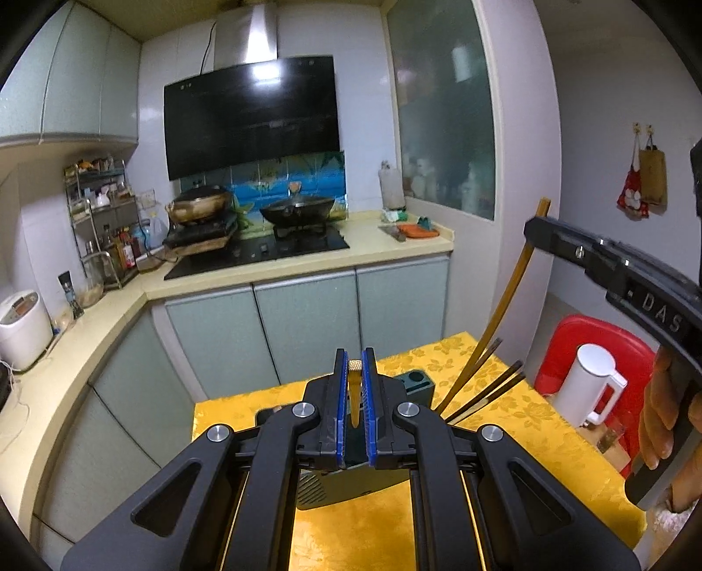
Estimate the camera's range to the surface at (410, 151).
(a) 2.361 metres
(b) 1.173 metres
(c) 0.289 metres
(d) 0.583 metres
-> (b)
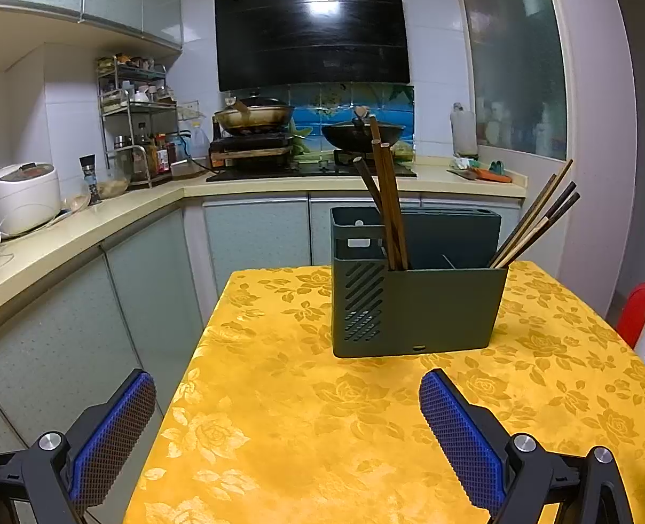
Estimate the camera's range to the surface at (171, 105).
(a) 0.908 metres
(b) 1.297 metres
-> (b)
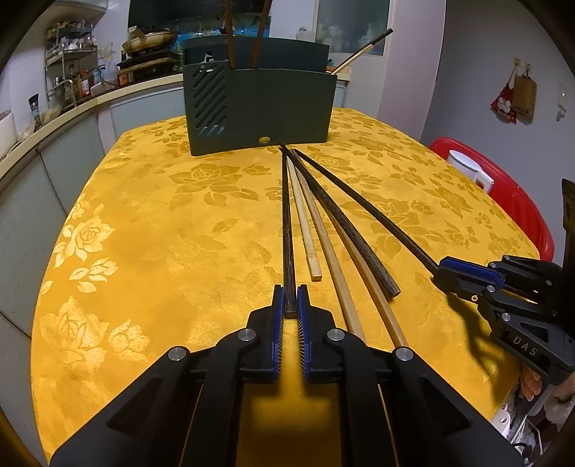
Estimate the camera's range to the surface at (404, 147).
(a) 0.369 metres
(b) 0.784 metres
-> (a)
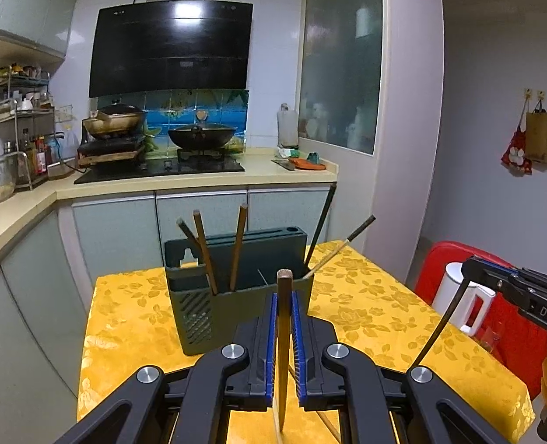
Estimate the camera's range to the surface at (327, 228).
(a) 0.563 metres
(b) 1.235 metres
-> (b)
